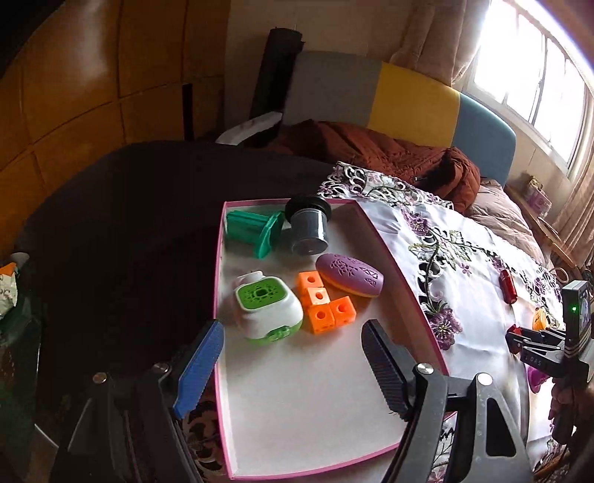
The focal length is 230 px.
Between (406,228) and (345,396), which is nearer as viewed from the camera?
(345,396)

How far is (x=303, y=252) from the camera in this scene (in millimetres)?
259

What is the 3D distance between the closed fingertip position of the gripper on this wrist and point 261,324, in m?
0.037

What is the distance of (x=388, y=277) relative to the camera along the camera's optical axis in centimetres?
25.0

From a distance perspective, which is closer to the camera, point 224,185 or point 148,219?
point 148,219

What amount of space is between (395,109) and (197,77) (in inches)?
38.36

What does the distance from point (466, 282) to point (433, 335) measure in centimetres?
17.2

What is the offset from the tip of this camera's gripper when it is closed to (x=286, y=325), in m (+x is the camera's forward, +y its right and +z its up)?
(0.033, -0.004, -0.013)

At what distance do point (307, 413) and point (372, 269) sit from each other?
0.511ft

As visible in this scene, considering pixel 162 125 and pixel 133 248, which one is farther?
pixel 162 125

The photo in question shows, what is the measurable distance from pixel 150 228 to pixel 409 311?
1.157ft

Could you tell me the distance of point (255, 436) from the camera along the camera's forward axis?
13.6cm

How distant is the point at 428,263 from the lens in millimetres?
299

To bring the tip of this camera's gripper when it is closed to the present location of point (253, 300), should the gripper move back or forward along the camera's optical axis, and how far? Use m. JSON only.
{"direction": "forward", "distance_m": 0.040}

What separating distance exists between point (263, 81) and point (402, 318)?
1160mm

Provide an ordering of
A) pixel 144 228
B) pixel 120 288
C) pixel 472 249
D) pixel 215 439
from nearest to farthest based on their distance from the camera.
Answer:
pixel 215 439 → pixel 120 288 → pixel 144 228 → pixel 472 249

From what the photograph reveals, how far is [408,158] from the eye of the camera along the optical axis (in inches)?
25.69

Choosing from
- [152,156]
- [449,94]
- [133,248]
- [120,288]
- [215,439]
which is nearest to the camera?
[215,439]

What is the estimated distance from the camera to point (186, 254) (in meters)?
0.260

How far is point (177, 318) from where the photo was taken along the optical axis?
0.666 ft

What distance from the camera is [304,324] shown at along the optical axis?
0.689 ft

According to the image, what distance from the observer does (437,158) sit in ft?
2.051

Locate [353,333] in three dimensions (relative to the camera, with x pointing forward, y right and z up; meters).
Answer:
(0.208, 0.060, -0.072)

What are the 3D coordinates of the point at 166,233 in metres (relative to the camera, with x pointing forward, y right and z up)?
(0.282, -0.174, 0.037)

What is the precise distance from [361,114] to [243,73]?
2.614 ft

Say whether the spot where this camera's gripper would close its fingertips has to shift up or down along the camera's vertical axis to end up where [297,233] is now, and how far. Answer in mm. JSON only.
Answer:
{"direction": "up", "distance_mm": 63}

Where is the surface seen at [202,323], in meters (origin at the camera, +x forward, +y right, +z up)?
(0.203, -0.086, -0.061)
